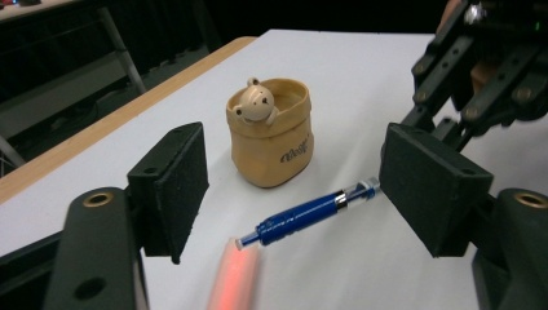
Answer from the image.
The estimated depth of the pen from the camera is 14.6 centimeters.
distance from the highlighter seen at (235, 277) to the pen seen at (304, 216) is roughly 8.5 centimeters
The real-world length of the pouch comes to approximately 10.7 centimeters.
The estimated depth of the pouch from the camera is 23.7 centimeters.
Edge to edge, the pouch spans 7.5 centimeters.
